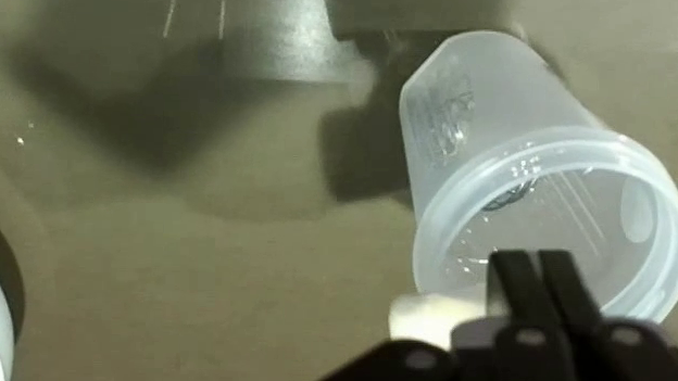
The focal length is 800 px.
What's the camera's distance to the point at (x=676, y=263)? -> 10.1 inches
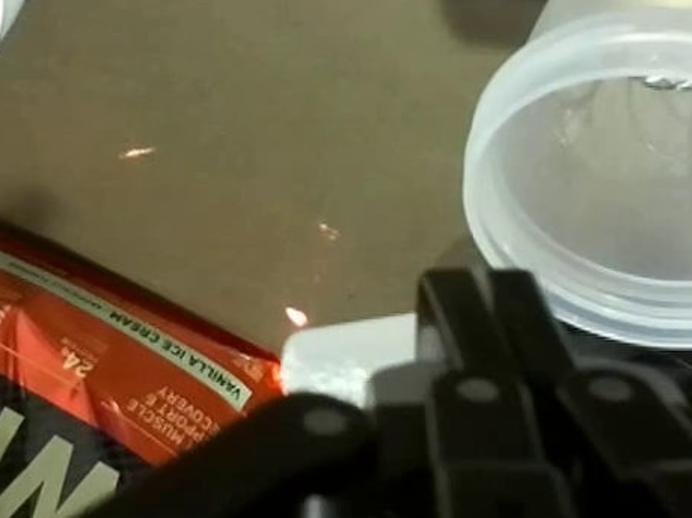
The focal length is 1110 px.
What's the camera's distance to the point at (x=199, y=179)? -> 20.1 inches
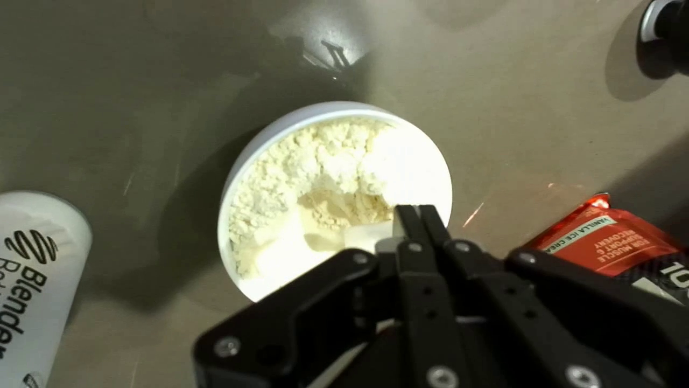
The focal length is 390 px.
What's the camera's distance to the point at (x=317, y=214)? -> 10.1 inches
